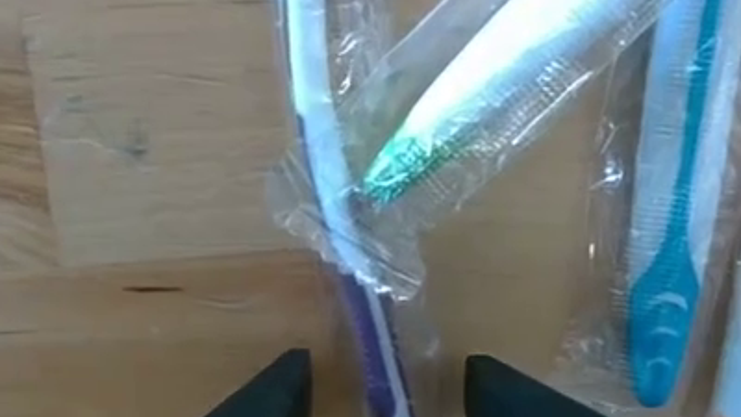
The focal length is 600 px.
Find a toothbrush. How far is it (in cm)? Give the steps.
Pixel: (697, 50)
Opposite edges: (635, 159), (723, 174)
Size in pixels = √((723 - 635)² + (174 - 159)²) = 89 px
Real size ≈ 1.7 cm
Depth = focal length × real size / size in pixels = 600 × 1.7 / 89 = 11.5 cm
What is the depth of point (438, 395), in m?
0.125
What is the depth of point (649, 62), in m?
0.111
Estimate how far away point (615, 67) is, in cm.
11.3
